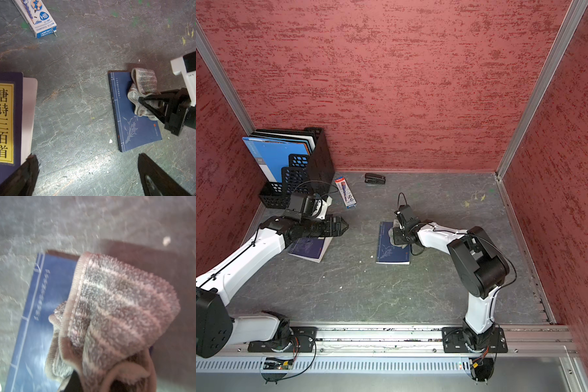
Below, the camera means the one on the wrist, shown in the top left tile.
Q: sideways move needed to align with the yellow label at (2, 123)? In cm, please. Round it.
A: Left by 10 centimeters
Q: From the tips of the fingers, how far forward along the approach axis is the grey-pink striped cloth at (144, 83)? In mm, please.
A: Approx. 203 millimeters
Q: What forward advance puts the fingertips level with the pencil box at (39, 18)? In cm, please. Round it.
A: Approx. 20 centimeters
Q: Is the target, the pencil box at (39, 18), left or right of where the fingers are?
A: Left
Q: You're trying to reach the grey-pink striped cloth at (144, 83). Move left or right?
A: Right
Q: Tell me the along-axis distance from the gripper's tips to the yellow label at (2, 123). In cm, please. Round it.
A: Approx. 4 centimeters
